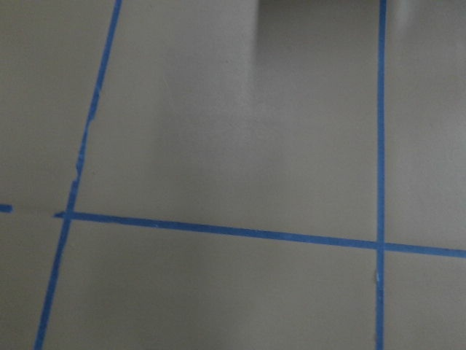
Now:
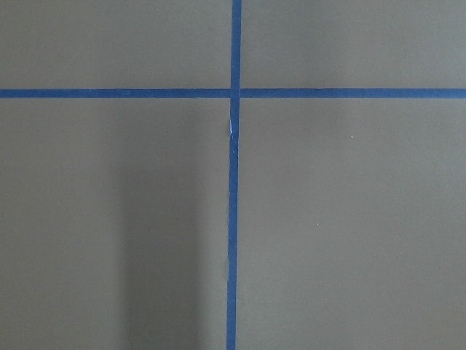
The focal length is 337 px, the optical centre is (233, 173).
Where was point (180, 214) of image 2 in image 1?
out of view
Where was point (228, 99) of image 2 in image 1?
[375, 250]
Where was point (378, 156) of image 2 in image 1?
out of view
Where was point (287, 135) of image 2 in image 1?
[425, 287]
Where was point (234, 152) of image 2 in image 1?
[380, 298]
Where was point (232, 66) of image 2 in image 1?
[378, 223]
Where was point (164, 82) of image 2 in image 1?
[321, 230]
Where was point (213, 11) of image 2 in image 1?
[362, 177]
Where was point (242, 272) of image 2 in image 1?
out of view
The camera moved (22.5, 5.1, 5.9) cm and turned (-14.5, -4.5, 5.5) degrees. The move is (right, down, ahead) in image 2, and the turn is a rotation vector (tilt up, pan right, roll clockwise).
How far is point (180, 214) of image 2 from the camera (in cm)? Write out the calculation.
Match in image 1: out of view, so can't triangulate
Depth: about 37.3 cm
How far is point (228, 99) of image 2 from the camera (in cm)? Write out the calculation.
Match in image 1: (375, 250)
Lens distortion: small
With the camera's turn undone = (375, 250) rotated by (14.5, 4.5, -5.5) degrees = (407, 149)
Shift in x = 407 - 228 = 179 px
Pixels from centre = 407 - 233 = 174 px
Depth = (focal length * move right - pixels from centre * move ahead) / shift = (337 * 22.5 - 174 * 5.9) / 179 = (7582.5 - 1026.6) / 179 = 6555.9 / 179 = 36.6 cm
